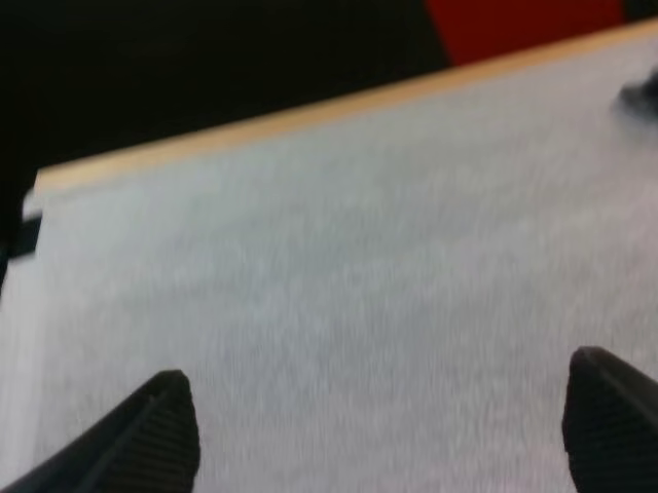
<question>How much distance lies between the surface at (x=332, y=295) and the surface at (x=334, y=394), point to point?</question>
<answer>4.0 in.</answer>
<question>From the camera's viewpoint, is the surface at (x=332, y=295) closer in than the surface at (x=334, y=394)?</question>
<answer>No.</answer>
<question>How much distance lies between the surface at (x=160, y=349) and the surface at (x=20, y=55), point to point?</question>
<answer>18.7 in.</answer>
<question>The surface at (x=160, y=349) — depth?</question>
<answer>19.2 in.</answer>
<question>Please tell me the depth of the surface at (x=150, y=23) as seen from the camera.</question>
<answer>30.1 in.</answer>
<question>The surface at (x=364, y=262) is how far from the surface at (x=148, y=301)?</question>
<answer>7.3 in.</answer>
